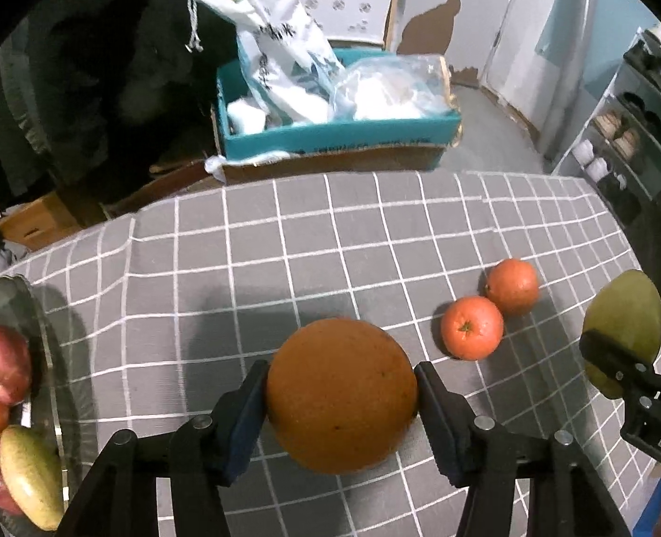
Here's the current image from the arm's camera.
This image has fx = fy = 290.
measured depth of the spot at column 507, row 371 - 18.5 cm
the spot at column 474, row 97 z distance from camera - 128.7 cm
the spot at column 395, row 388 range from camera - 8.7 cm
measured depth of the spot at column 377, row 176 - 23.0 cm
viewer distance to the spot at column 104, row 396 - 13.2 cm
the spot at column 427, row 502 range from camera - 13.3 cm
